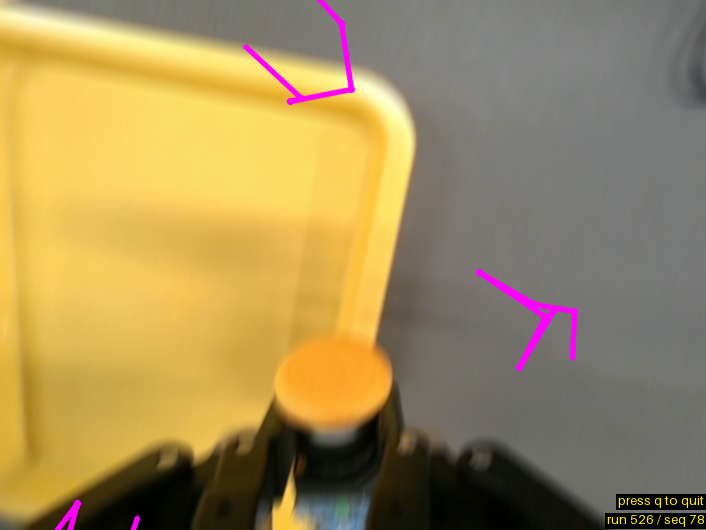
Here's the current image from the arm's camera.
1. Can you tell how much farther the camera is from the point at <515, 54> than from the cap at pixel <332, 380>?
0.097 metres
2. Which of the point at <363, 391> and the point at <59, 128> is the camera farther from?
the point at <59, 128>
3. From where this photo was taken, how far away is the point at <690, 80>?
0.234 metres
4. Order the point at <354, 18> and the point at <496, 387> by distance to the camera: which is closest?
the point at <354, 18>
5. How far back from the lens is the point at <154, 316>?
0.283 metres
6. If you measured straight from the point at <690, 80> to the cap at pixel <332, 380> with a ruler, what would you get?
0.257 metres
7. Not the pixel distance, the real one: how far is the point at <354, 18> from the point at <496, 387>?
0.246 metres
